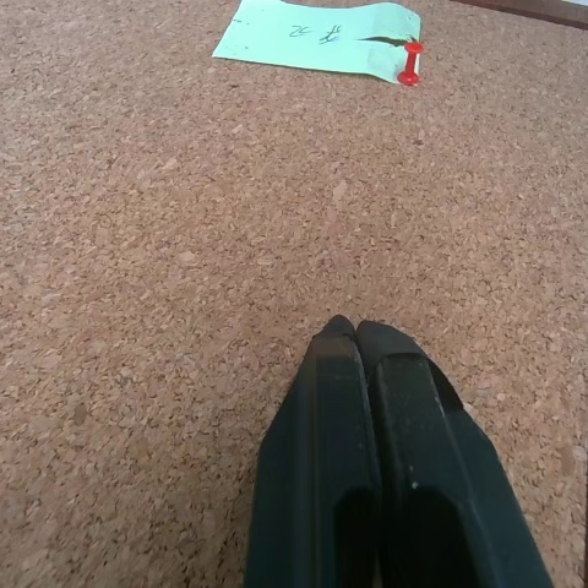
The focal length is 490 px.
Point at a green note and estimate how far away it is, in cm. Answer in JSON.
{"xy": [316, 36], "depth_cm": 18.8}
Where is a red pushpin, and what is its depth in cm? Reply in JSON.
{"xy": [412, 64], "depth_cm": 17.7}
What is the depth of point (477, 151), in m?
0.150
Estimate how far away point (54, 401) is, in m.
0.095
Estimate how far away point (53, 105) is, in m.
0.151
